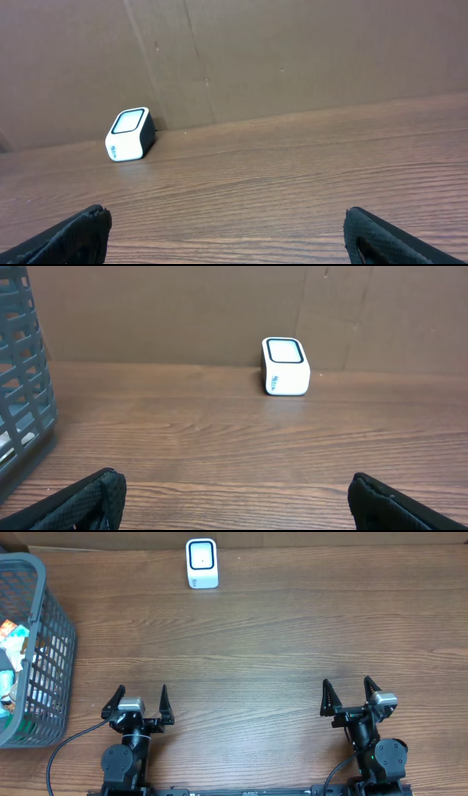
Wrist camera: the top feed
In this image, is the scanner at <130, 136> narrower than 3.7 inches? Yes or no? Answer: No
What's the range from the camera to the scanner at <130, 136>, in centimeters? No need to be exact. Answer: 55 centimeters
